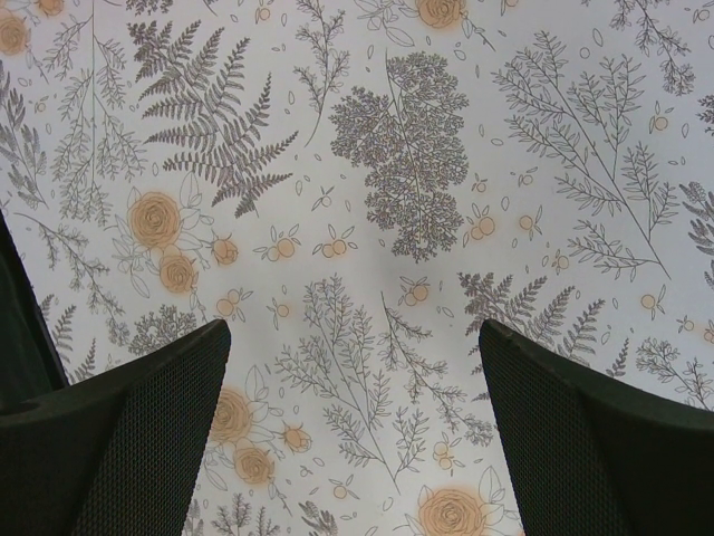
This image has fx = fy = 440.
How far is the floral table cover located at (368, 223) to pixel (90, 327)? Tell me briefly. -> Looks like 22.0 centimetres.
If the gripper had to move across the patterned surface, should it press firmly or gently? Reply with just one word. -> Gently
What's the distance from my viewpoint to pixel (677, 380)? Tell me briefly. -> Its depth is about 26.7 centimetres.
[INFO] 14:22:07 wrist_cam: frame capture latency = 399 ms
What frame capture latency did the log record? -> The log recorded a frame capture latency of 399 ms.
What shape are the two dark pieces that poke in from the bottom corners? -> They are blocky wedges with flat faces and rounded tips.
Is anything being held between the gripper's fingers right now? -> No, nothing is held
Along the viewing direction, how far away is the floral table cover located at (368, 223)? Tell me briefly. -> About 28.8 centimetres.
